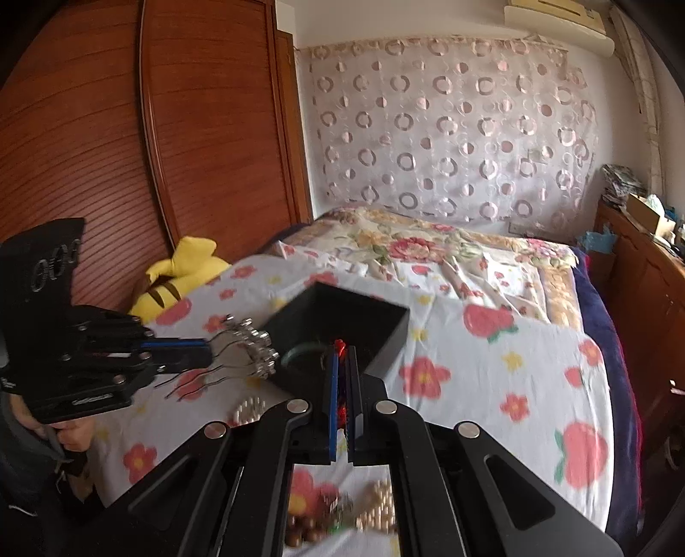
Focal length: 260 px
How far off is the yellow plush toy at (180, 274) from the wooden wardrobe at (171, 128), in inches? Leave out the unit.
21.0
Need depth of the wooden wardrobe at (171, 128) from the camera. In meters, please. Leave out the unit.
0.653
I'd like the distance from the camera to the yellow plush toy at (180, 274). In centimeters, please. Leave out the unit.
68.2
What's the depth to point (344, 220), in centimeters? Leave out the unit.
133.6
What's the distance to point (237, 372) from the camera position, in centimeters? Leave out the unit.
29.1
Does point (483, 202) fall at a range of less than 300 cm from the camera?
Yes
